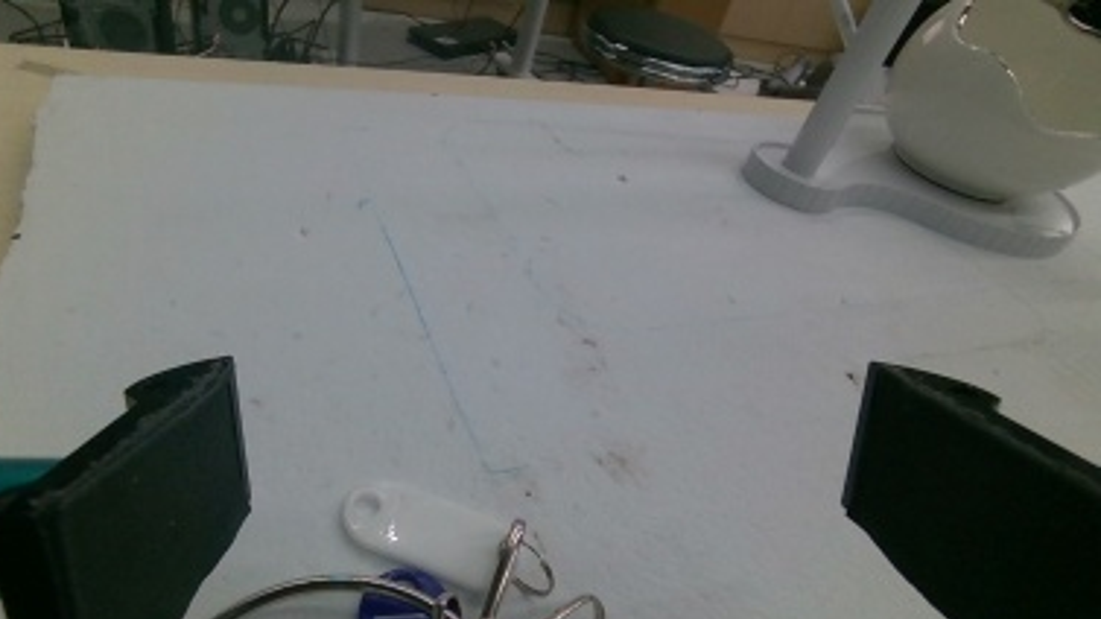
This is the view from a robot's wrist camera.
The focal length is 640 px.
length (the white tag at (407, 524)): 4 centimetres
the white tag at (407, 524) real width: 2 centimetres
